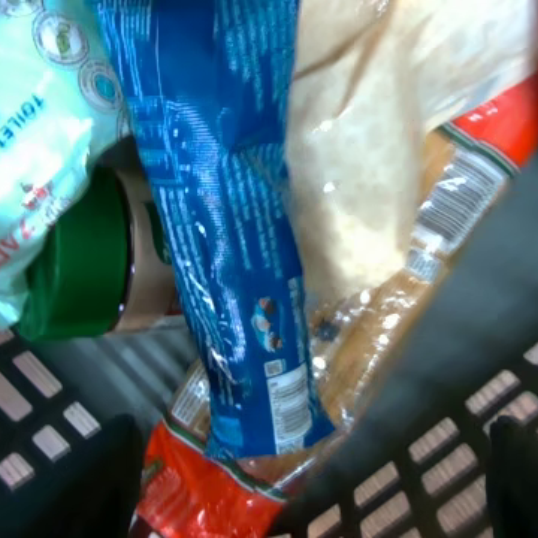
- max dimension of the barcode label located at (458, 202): 4.6 centimeters
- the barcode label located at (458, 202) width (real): 2.5 centimeters
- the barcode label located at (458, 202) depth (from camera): 21.4 centimeters
